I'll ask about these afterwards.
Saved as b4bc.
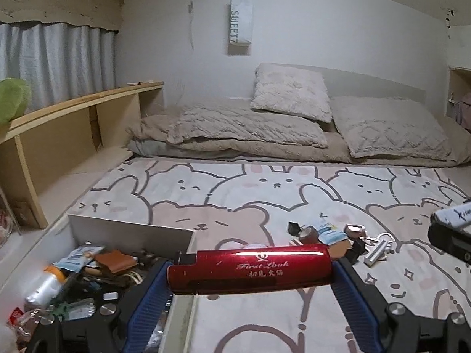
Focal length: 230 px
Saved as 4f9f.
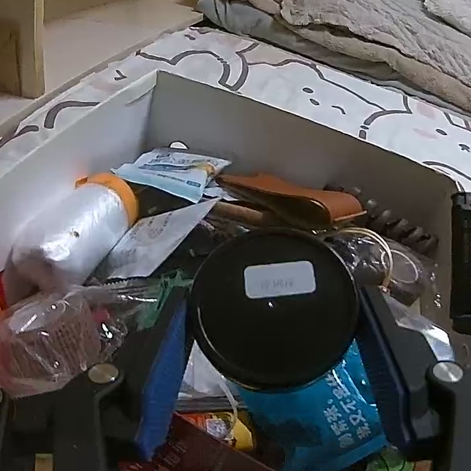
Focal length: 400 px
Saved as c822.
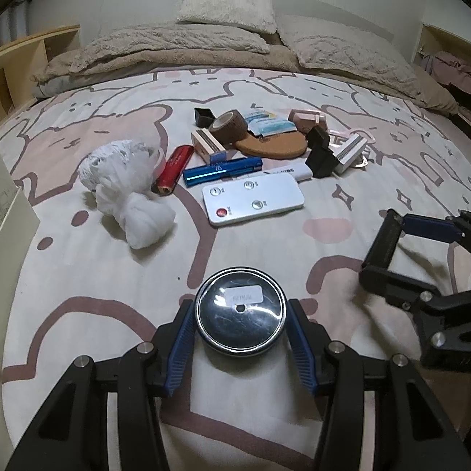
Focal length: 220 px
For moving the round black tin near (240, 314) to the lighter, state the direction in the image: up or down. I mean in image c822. Up.
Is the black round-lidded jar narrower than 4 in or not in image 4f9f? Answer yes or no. Yes.
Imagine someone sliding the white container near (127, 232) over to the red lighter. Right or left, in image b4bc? Right.
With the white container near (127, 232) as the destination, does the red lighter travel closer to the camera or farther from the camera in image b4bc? Farther.
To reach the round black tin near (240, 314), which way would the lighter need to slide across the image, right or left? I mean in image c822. Left.
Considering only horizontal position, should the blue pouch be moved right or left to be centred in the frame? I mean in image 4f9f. Left.
